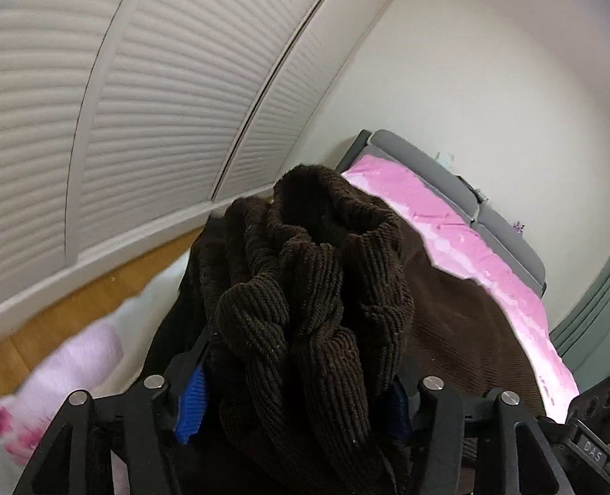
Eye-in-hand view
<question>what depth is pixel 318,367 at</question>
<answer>about 7.2 centimeters</answer>
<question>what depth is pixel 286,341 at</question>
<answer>about 8.0 centimeters</answer>
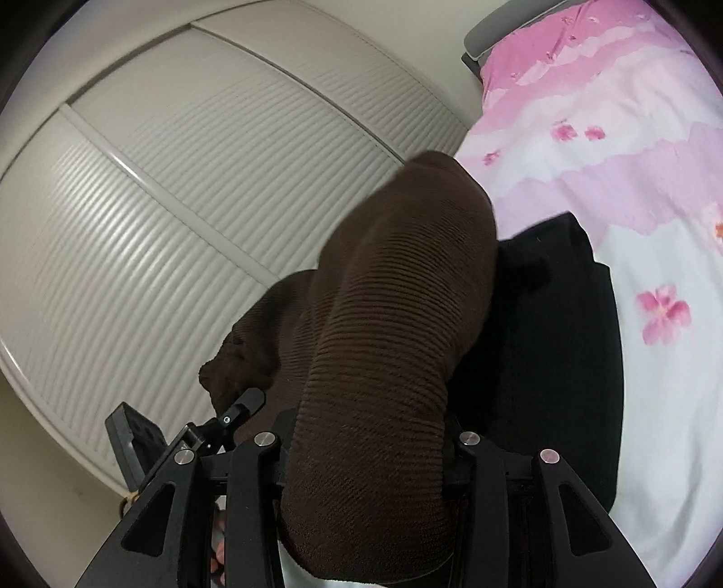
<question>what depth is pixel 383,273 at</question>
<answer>about 8.3 centimeters</answer>
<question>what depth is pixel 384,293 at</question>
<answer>about 8.0 centimeters</answer>
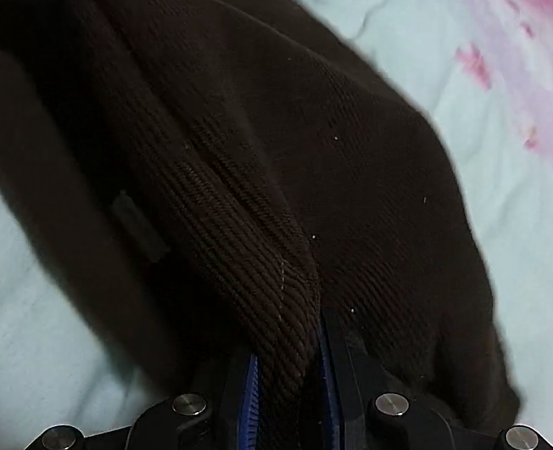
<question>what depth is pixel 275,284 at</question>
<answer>about 10.1 centimeters</answer>
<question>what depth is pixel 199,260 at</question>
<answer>about 10.4 centimeters</answer>
